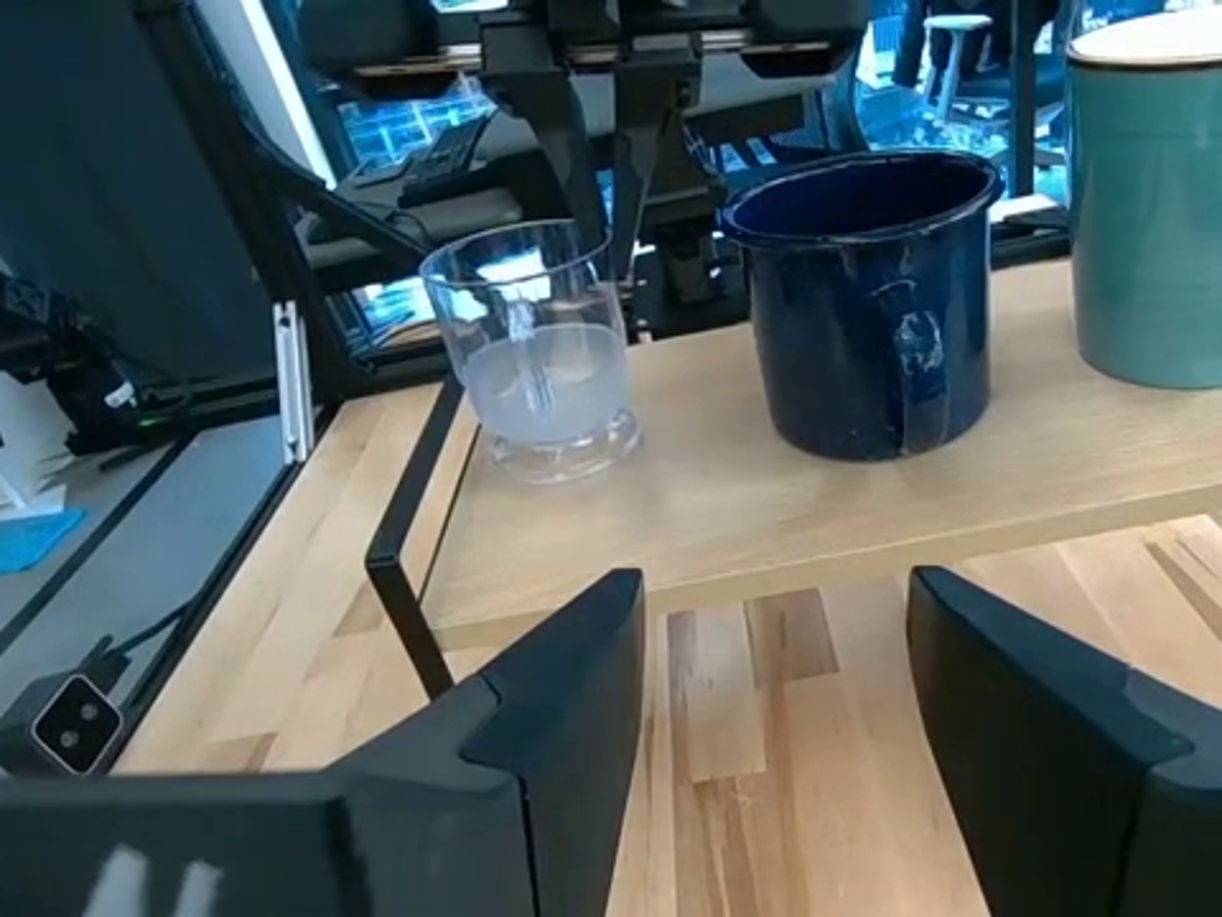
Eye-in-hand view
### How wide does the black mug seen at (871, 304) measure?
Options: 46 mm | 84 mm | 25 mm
84 mm

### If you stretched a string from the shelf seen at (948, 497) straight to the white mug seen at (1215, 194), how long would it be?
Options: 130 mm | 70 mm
130 mm

